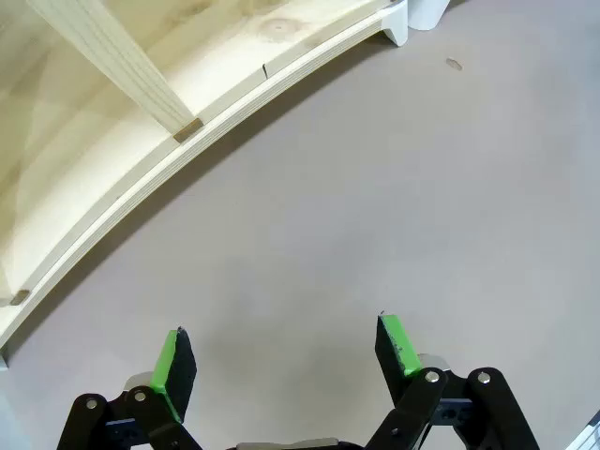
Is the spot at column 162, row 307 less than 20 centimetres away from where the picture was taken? No.
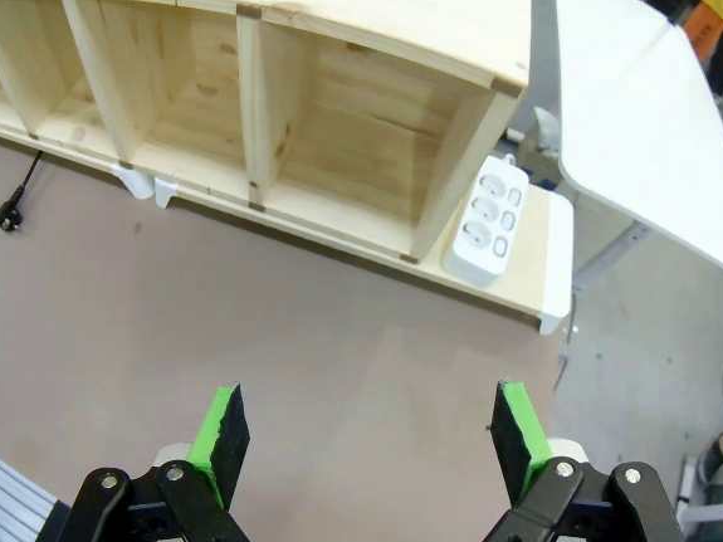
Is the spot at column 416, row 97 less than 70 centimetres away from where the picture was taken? Yes.
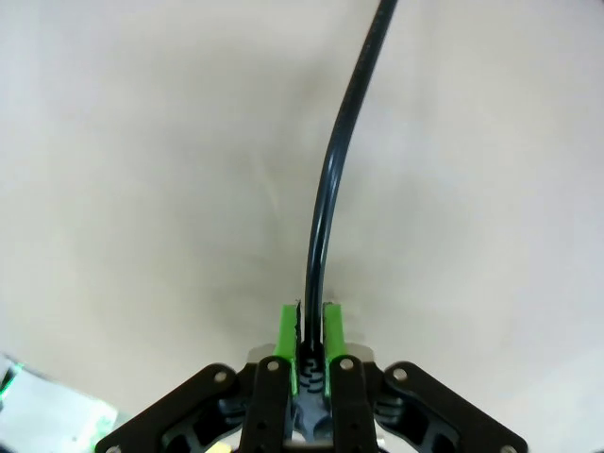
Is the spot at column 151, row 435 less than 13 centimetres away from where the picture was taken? Yes.
